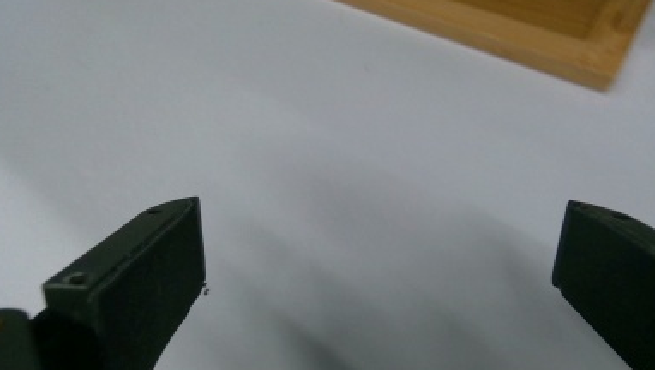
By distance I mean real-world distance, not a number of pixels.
Between the point at column 324, row 237 and the point at column 47, row 161, the distance is 6 inches.
In this image, the depth of the point at column 522, row 292 is roughly 5 inches.
In camera coordinates, the point at column 499, row 81 has a depth of 7 inches.
The camera is separated from the point at column 616, row 161 by 6 inches.
The depth at the point at column 47, row 161 is 7 inches.
The estimated depth of the point at column 324, row 237 from the camera is 6 inches.
The range from the camera to the point at column 237, row 343 is 5 inches.
